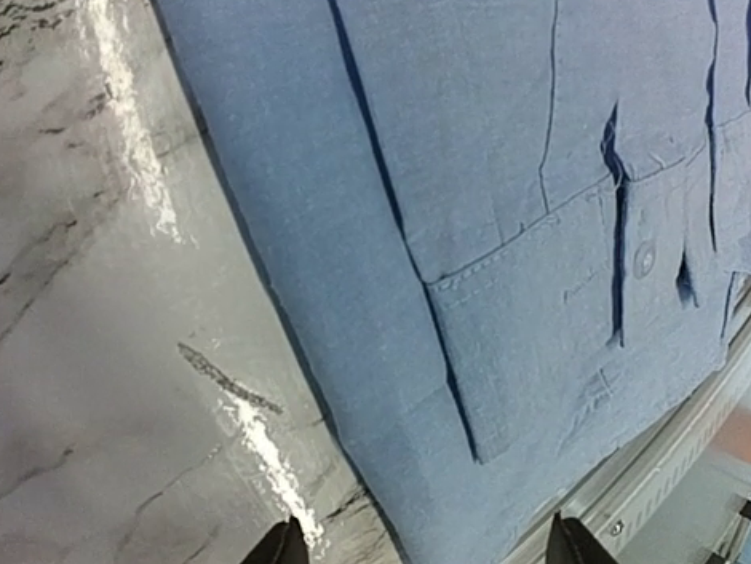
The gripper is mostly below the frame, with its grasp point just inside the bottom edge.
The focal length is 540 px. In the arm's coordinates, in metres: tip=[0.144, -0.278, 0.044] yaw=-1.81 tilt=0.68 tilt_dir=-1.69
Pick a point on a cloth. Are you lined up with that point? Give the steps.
Cloth: pixel (488, 101)
Going straight down, the gripper lands at: (327, 452)
Offset right in the picture ≈ 0.043 m
Offset up in the picture ≈ 0.076 m
Picture right, in the arm's axes = (cos(yaw), sin(yaw)) = (cos(-1.81), sin(-1.81)) = (-0.237, -0.972)
Picture up, in the arm's axes = (-sin(yaw), cos(yaw)) = (0.972, -0.237)
Move = offset right × picture right + offset up × picture up = 0.043 × (-0.237, -0.972) + 0.076 × (0.972, -0.237) = (0.064, -0.060) m
Goal = tip + move = (0.144, -0.278) + (0.064, -0.060) = (0.208, -0.338) m
Distance to move = √(0.064² + (-0.060)²) = 0.088 m
Lined up (within 0.02 m)? 0.088 ≥ 0.02, so no
